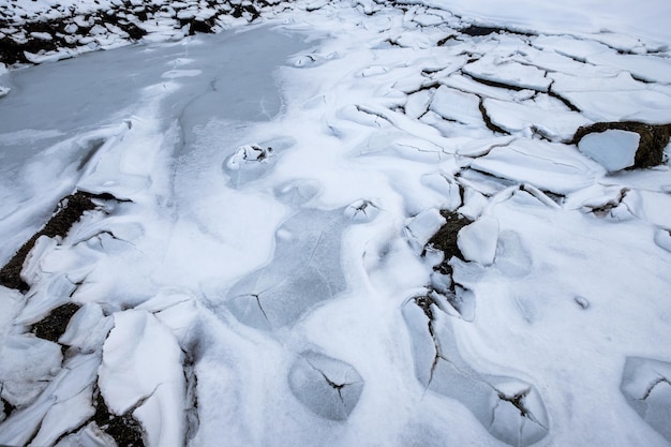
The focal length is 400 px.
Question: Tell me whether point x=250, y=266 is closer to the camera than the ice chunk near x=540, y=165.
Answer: Yes

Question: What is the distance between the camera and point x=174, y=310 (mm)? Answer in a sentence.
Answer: Seen from the camera, point x=174, y=310 lies at a depth of 3590 millimeters.

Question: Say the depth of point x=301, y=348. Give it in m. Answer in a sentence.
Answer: Seen from the camera, point x=301, y=348 lies at a depth of 3.369 meters.

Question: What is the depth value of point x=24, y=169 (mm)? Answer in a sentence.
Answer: Looking through the camera, point x=24, y=169 is about 5287 millimeters away.

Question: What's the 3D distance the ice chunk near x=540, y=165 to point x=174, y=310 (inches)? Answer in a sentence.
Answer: The estimated distance from point x=174, y=310 to the ice chunk near x=540, y=165 is 171.2 inches.

